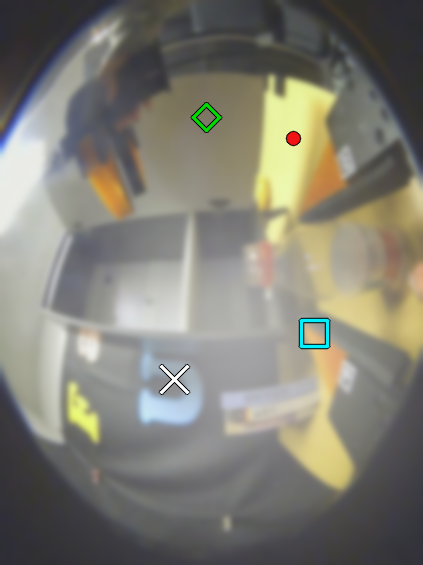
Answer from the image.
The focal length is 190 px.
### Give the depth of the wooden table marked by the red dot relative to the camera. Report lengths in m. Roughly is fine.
Estimated at 0.38 m.

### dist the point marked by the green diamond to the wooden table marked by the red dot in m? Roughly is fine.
It comes to 0.32 m.

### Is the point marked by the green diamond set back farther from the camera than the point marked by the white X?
No

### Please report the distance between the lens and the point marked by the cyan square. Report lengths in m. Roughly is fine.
I'd estimate 0.12 m.

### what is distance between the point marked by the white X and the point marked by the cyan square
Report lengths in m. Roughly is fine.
The distance is about 0.72 m.

